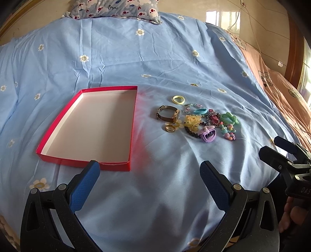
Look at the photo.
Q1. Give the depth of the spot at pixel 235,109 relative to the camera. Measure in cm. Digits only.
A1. 32.3

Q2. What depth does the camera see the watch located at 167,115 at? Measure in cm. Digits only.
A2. 30.4

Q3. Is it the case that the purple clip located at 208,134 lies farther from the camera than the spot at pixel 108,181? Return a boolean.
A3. true

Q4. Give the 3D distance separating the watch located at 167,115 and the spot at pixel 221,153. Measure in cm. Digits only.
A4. 16.4

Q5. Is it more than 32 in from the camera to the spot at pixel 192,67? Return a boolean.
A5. false

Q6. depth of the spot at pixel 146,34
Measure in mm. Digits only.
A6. 501

